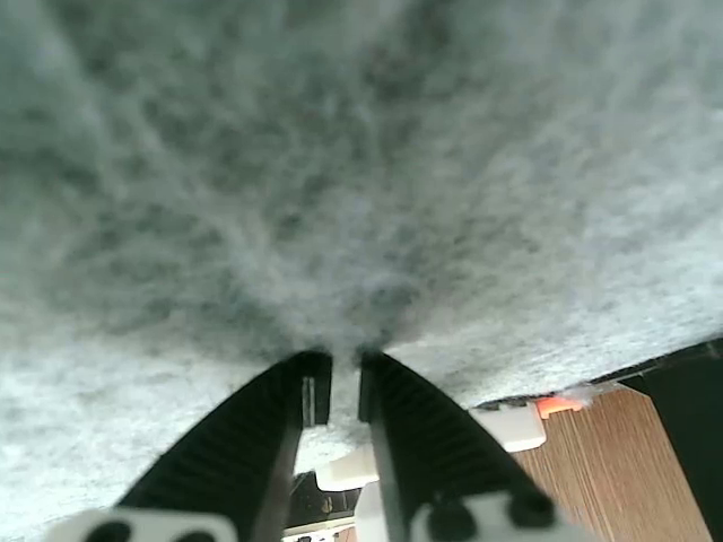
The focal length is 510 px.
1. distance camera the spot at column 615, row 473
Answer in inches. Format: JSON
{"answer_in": 17.8}
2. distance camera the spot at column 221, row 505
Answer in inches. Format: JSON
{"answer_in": 3.2}
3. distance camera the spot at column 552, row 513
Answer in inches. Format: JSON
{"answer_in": 3.0}
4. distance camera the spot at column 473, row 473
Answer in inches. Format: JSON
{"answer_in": 3.5}
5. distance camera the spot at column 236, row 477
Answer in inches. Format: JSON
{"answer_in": 3.5}
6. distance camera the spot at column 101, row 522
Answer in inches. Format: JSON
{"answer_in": 2.9}
